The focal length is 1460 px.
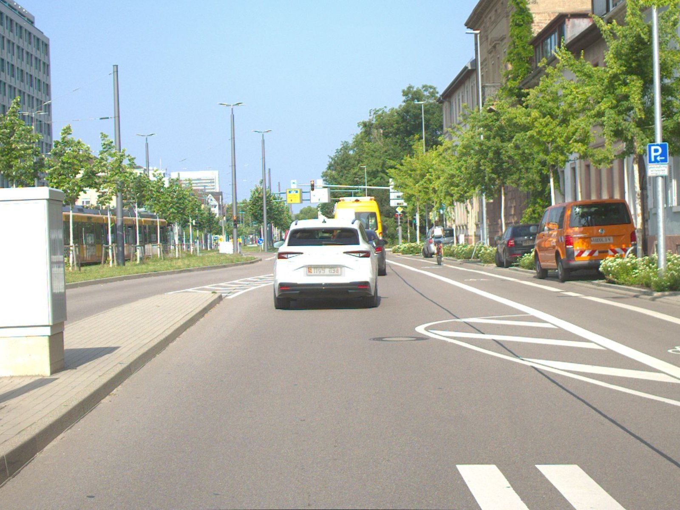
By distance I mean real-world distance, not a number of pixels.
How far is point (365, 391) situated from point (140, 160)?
5371 centimetres

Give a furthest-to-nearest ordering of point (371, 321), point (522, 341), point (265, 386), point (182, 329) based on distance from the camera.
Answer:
point (371, 321)
point (182, 329)
point (522, 341)
point (265, 386)

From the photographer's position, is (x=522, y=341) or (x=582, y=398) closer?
(x=582, y=398)

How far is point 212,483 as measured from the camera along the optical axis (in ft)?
29.2

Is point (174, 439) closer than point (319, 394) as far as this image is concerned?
Yes

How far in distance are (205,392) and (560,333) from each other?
7915 mm

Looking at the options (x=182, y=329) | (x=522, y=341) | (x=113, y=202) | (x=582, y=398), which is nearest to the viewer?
(x=582, y=398)

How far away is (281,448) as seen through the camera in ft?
33.8

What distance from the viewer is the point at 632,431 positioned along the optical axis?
11310 millimetres

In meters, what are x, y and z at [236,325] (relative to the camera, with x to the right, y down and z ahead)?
(-1.61, 1.10, 22.71)

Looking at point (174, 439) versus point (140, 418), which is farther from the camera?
point (140, 418)

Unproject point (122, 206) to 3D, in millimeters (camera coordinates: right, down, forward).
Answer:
(-9840, -2171, 65665)

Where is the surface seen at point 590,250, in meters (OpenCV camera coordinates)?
(6.10, -0.12, 35.54)

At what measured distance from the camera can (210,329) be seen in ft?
71.9

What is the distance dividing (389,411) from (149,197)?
213 ft

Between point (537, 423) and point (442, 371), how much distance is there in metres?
3.71

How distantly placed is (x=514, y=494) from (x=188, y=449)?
268cm

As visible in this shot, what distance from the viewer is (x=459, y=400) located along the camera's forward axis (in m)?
13.0

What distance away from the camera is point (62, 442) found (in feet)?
33.4

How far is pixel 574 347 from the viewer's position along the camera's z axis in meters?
18.0

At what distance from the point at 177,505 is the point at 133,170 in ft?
192

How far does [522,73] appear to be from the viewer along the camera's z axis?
74.3 meters

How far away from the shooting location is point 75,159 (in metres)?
55.3
